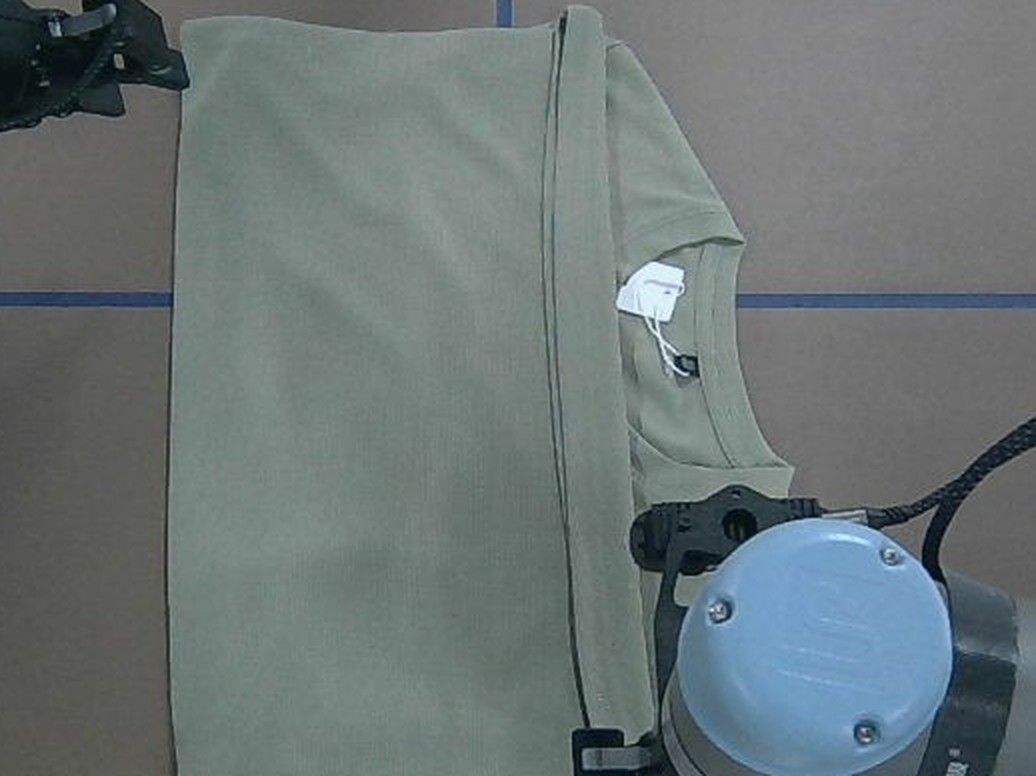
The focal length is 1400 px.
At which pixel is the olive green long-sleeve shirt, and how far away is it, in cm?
(397, 237), 90.2 cm
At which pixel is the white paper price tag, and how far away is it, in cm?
(653, 293), 90.0 cm
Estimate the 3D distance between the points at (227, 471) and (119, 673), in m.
0.134
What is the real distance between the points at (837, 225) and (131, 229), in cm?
46.5
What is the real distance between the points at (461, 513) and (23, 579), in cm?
26.2
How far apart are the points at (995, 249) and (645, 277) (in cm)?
23.2
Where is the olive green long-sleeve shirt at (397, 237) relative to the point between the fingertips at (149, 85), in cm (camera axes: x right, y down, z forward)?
13.2, 7.0, 10.1
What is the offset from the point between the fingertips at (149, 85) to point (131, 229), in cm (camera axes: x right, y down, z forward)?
-4.4, 6.3, 11.6
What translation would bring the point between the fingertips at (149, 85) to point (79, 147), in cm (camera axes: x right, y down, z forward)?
-8.4, 0.4, 13.5
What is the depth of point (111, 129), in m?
0.941
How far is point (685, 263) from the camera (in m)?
0.906
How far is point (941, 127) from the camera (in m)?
0.945
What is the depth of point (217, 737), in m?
0.772
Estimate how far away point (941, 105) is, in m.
0.954
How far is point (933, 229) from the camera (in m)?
0.927
